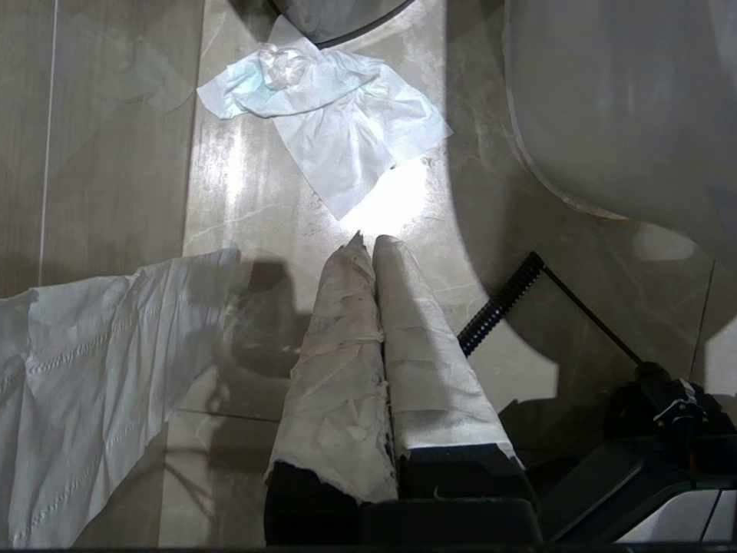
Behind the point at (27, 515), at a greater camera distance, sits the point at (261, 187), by 44 cm.
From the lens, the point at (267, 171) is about 57 cm away.
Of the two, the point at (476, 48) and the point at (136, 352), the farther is the point at (476, 48).
